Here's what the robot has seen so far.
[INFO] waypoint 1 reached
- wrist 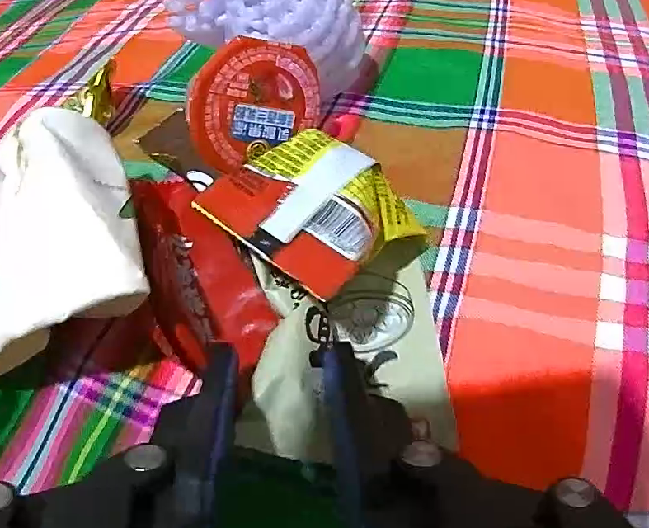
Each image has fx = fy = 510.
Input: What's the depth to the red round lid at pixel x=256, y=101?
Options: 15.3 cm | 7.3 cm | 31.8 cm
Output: 15.3 cm
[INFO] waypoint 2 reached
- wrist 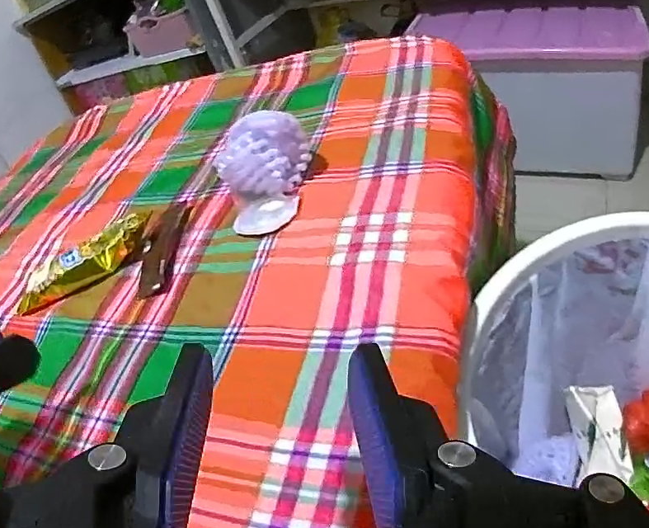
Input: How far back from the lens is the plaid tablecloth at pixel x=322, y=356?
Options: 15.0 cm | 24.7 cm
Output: 24.7 cm
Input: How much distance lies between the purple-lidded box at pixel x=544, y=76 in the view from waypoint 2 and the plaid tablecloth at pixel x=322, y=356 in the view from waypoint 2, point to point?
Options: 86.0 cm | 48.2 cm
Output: 86.0 cm
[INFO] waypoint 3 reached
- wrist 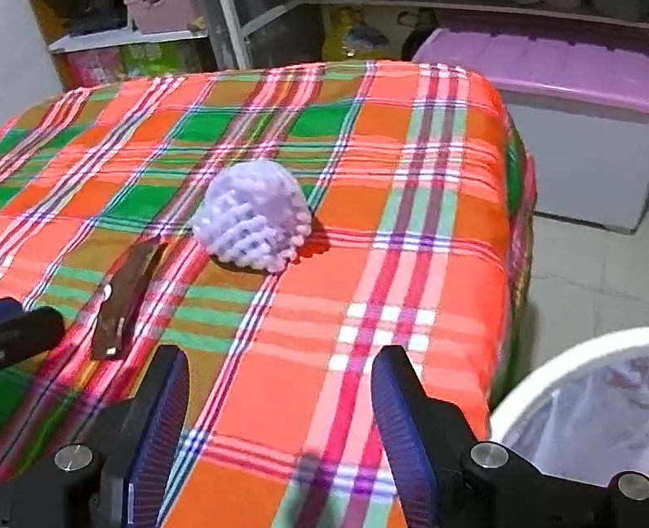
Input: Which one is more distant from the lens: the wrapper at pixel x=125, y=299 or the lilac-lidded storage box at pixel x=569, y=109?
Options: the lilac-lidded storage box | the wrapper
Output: the lilac-lidded storage box
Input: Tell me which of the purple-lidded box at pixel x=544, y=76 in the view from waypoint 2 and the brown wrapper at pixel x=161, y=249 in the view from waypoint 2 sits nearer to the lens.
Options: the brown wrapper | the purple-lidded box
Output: the brown wrapper
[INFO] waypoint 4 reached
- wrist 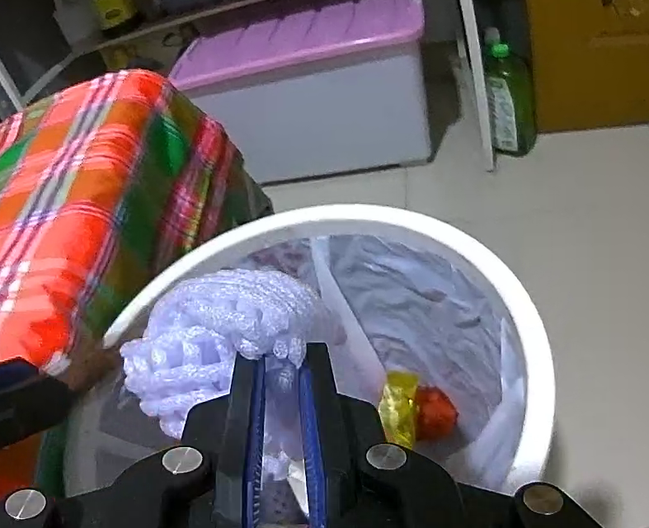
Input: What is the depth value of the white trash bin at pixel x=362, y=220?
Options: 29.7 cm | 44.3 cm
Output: 29.7 cm
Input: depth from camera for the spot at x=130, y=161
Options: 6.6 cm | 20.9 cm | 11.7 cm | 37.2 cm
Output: 37.2 cm
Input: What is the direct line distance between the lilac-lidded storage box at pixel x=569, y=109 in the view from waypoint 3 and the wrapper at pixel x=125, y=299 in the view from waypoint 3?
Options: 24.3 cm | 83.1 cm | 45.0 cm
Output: 83.1 cm
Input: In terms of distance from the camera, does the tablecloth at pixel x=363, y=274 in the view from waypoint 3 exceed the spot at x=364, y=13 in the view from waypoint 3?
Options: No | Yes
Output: No
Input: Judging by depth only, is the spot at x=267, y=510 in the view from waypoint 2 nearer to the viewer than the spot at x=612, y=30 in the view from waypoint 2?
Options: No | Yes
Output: Yes
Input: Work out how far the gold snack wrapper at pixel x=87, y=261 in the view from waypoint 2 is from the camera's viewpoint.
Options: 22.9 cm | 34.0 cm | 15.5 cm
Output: 34.0 cm
